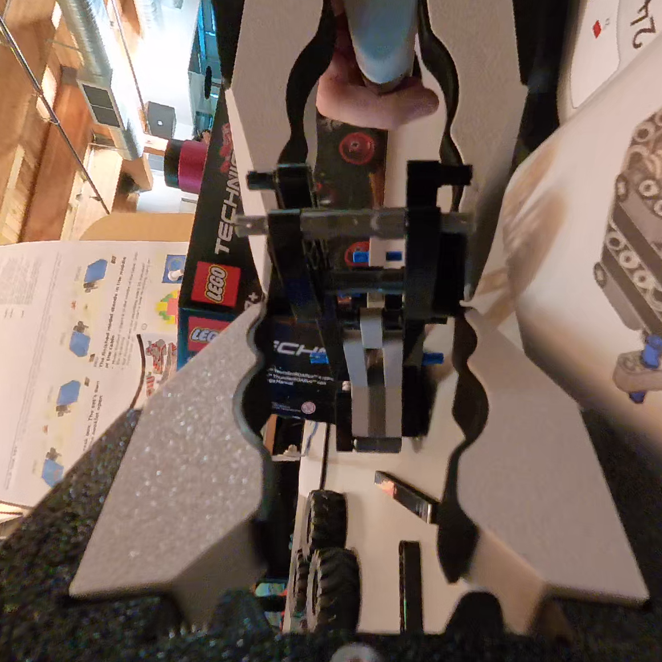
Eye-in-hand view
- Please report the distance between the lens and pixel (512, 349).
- 10.9 centimetres.
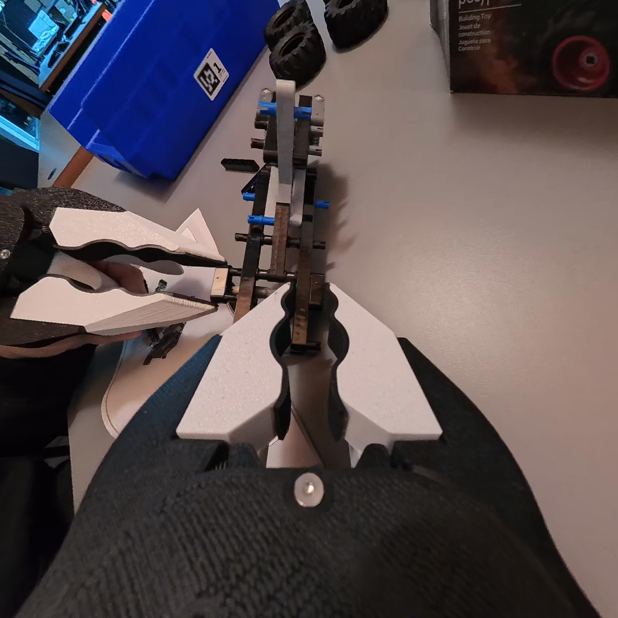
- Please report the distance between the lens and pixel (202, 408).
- 6.9 centimetres.
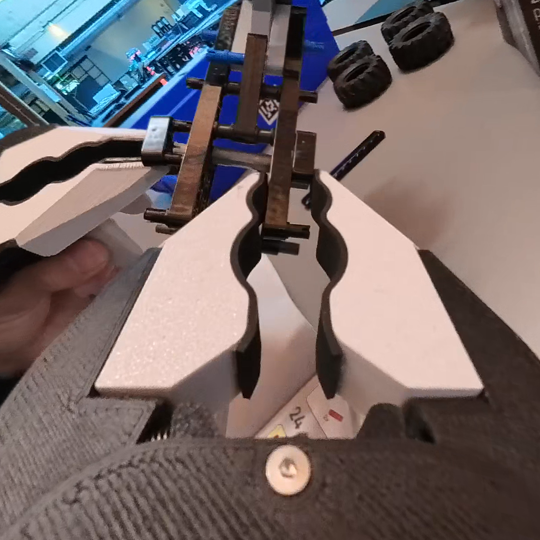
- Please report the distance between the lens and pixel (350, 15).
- 57.7 centimetres.
